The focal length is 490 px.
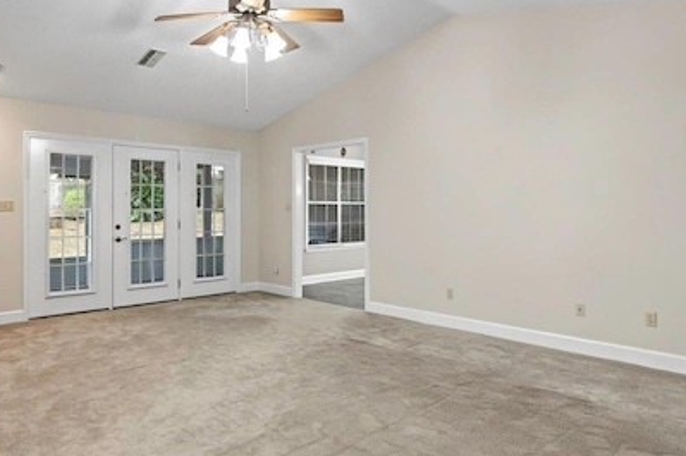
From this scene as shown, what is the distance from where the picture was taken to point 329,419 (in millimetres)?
2950

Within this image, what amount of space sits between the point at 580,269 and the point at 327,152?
495 centimetres

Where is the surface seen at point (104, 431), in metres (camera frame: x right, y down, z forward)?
(-1.34, 1.14, 2.61)

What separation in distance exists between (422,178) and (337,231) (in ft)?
11.6

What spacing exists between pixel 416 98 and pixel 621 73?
75.1 inches

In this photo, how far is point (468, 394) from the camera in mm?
3474

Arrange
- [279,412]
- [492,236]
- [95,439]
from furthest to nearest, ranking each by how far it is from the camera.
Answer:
[492,236] > [279,412] > [95,439]

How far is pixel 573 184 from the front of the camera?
15.3 feet

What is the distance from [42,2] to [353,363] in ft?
12.4

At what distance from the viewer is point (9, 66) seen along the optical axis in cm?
428

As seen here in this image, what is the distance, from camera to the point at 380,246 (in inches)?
234

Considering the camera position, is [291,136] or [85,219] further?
[291,136]

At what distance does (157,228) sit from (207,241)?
32.5 inches

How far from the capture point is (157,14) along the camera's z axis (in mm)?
4014

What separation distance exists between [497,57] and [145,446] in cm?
454

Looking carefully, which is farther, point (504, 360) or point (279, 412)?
point (504, 360)

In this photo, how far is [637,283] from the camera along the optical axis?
4.39 meters

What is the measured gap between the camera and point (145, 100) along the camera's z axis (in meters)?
5.59

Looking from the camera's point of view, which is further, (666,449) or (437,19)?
(437,19)

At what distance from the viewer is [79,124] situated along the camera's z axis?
5.44 m

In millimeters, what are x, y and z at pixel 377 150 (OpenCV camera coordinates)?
(378, -931, 5942)

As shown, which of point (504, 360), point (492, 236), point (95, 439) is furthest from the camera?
point (492, 236)

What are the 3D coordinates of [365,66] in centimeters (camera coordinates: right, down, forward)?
(24, -196, 596)
